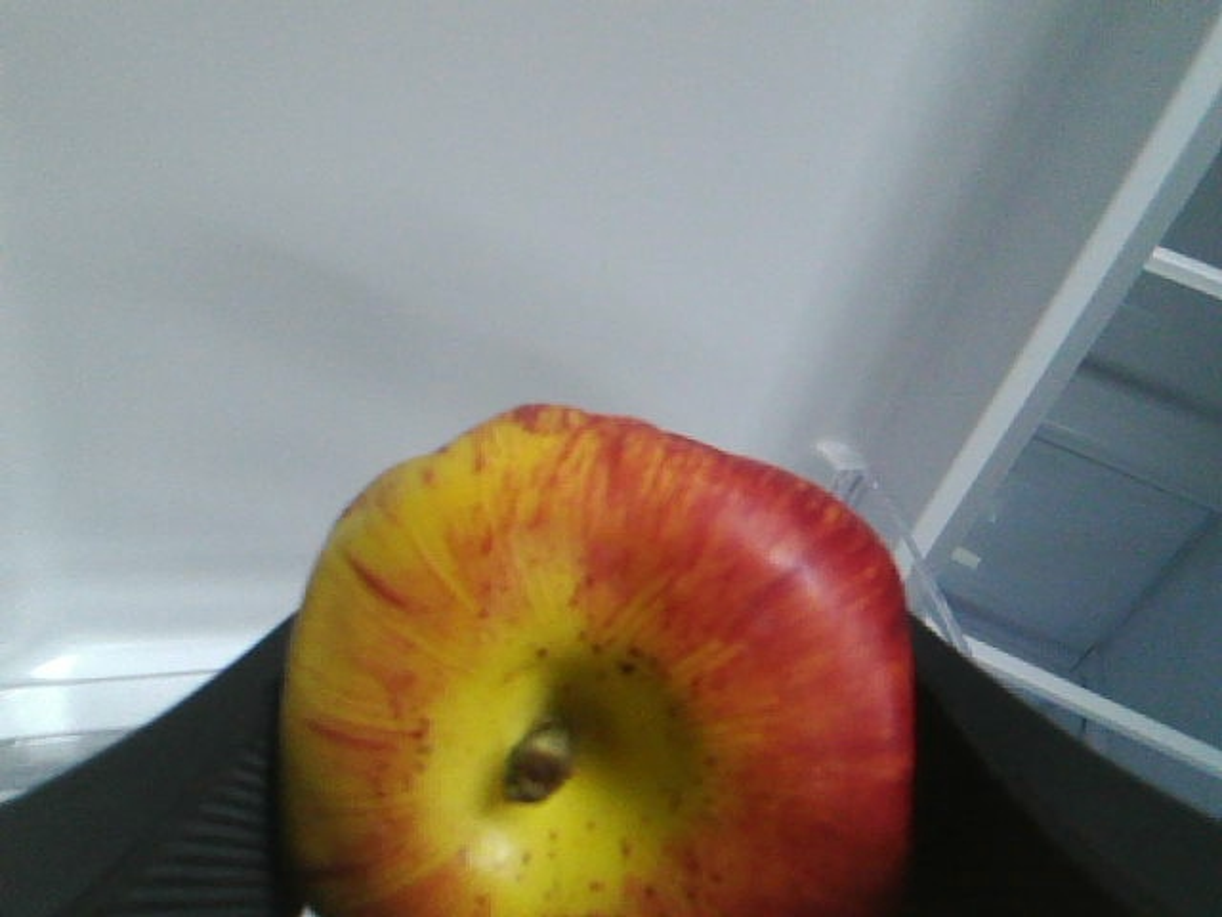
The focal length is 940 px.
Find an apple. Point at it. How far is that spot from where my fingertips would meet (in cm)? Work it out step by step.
Where the fingertips would meet: pixel (613, 664), depth ≈ 12.0 cm
Apple: pixel (600, 677), depth ≈ 8.7 cm
Forward = object depth - fingertip depth = 8.7 - 12.0 = -3.3 cm
Right of the fingertips ≈ -0.1 cm
Down from the fingertips ≈ -0.7 cm
Straight-line distance = √(forward² + right² + down²) = √((-3.3)² + (-0.1)² + (-0.7)²) = 3.4 cm
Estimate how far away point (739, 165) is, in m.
0.21
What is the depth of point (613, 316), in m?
0.23
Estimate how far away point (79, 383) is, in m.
0.22
